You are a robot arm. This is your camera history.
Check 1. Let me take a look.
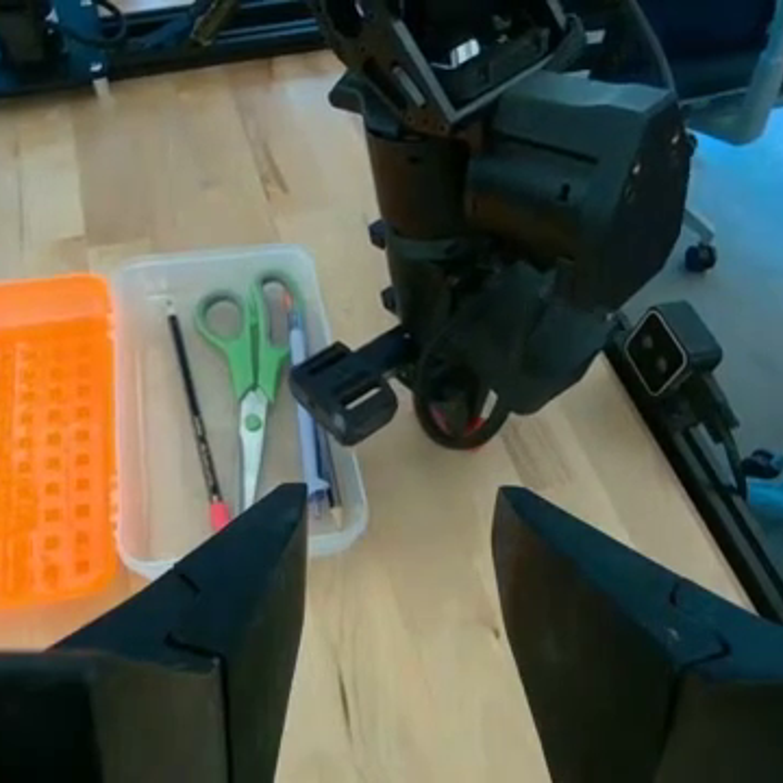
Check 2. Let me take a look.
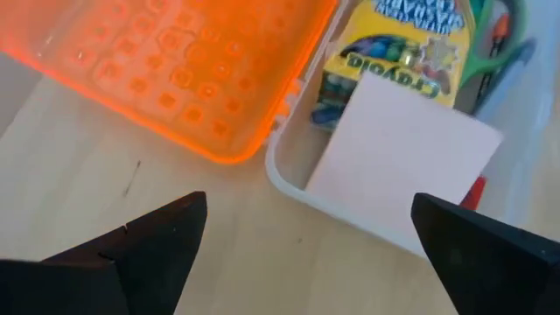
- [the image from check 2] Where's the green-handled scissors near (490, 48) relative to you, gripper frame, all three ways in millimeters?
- Right by 138 millimeters / up by 62 millimeters / forward by 119 millimeters
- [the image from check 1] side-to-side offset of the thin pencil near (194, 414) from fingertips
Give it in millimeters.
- Left by 101 millimeters
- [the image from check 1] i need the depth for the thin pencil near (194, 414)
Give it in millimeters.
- 435 millimeters
